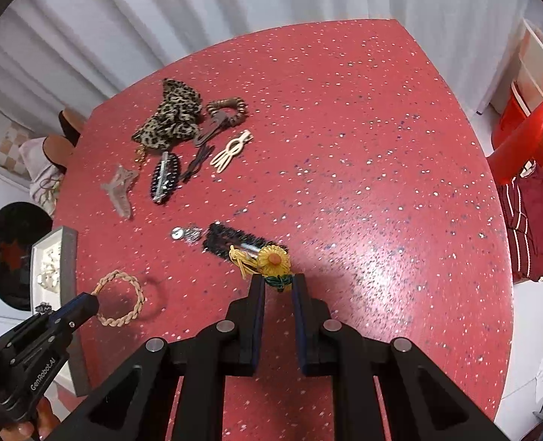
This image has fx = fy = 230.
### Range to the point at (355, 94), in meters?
Depth: 0.225 m.

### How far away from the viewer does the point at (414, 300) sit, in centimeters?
15.4 cm, roughly.

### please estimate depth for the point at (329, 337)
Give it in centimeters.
Around 6.8 cm.

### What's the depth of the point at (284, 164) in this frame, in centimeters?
Close to 22.0 cm.

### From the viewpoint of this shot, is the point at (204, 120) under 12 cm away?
No.

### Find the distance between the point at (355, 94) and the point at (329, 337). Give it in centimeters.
~25.3 cm

